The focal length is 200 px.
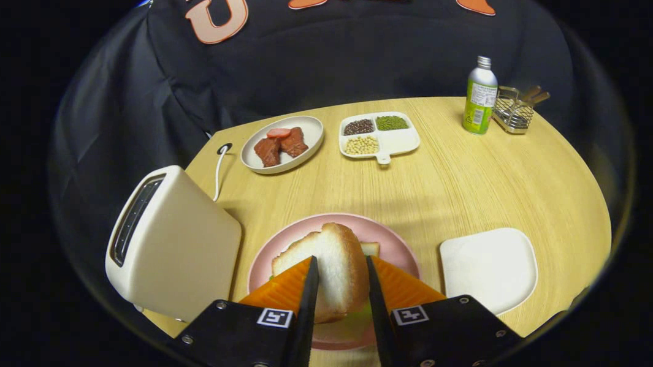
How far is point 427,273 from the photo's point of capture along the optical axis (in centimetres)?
19.8

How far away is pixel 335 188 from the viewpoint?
335mm

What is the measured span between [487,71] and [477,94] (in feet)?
0.213

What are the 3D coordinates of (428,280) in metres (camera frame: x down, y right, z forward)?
(0.135, 0.119, 0.190)

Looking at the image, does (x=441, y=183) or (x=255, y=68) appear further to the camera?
(x=255, y=68)

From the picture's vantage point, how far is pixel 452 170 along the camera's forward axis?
11.82 inches

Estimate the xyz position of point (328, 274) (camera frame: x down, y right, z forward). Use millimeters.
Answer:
(71, 0, 125)

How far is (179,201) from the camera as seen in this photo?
7.03 inches

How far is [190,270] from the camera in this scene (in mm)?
165

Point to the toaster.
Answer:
(172, 243)

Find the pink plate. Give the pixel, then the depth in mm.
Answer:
(390,237), 222 mm

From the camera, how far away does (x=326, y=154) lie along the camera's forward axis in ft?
1.331

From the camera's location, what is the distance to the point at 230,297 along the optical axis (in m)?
0.217

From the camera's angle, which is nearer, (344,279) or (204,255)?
(344,279)

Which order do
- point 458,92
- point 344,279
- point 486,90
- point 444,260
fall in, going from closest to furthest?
point 344,279 → point 444,260 → point 486,90 → point 458,92

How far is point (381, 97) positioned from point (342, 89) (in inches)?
5.44

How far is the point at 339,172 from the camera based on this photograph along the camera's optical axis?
14.17 inches

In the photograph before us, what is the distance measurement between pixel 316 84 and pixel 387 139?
1.323ft

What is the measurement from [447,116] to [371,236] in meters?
0.418
